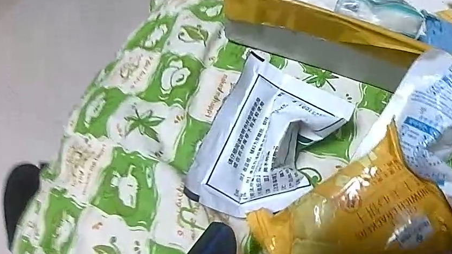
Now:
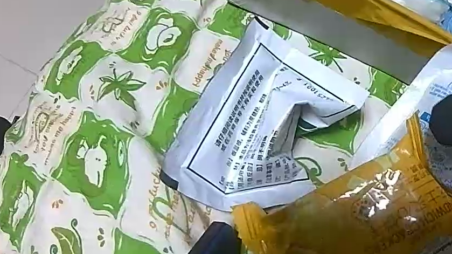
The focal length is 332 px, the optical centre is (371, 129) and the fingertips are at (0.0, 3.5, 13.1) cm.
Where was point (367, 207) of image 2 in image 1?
[353, 199]
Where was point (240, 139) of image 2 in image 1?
[249, 157]
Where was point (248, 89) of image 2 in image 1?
[252, 115]
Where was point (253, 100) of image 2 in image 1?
[257, 123]
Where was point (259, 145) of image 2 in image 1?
[264, 160]
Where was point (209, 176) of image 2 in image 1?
[225, 189]
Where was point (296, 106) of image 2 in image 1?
[292, 124]
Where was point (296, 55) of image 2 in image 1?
[290, 80]
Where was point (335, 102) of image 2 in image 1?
[327, 117]
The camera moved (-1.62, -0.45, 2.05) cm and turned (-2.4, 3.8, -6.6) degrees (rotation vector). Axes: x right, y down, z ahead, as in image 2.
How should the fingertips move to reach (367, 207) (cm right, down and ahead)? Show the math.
Match in image 1: (353, 199)
Lens distortion: small
Corrected for the turn = (353, 199) rotated by (2.4, -3.8, 6.6) degrees = (324, 181)
Shift in x = 324 - 367 = -43 px
Pixels from centre = 324 - 371 = -47 px
Depth = (focal length × move right - pixels from centre × move ahead) / shift = (332 × (-1.62) - (-47) × 2.05) / (-43) = (-537.84 - (-96.35)) / (-43) = -441.49 / (-43) = 10.3 cm
Right of the camera = (x - centre x) × depth / focal length = (367 - 371) × 10.3 / 332 = -0.1 cm
Down from the camera = (y - centre y) × depth / focal length = (207 - 129) × 10.3 / 332 = 2.4 cm
From the fingertips = (right, down, depth) - fingertips = (-0.1, 2.4, 10.3) - (0.0, 3.5, 13.1) = (-0.1, -1.1, -2.8) cm
Would the fingertips close on that exact spot? maybe
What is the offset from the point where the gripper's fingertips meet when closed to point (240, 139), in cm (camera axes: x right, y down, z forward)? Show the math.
Match in image 1: (249, 157)
Lens distortion: small
Corrected for the turn = (249, 157) rotated by (2.4, -3.8, 6.6) degrees = (222, 128)
Shift in x = 222 - 240 = -18 px
Pixels from centre = 222 - 371 = -149 px
Depth = (focal length × move right - pixels from centre × move ahead) / shift = (332 × (-1.62) - (-149) × 2.05) / (-18) = (-537.84 - (-305.45)) / (-18) = -232.39 / (-18) = 12.9 cm
Right of the camera ≈ -5.4 cm
Down from the camera ≈ 0.4 cm
From the fingertips = (right, down, depth) - fingertips = (-5.4, 0.4, 12.9) - (0.0, 3.5, 13.1) = (-5.4, -3.1, -0.2) cm
Would the fingertips close on that exact spot? no
